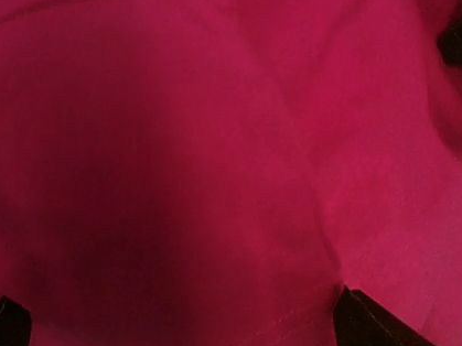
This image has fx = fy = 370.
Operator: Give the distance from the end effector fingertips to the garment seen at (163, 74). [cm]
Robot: About 6.6 centimetres.
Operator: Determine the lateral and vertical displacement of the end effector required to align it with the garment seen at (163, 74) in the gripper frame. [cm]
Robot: Left by 0.5 centimetres, up by 6.1 centimetres.
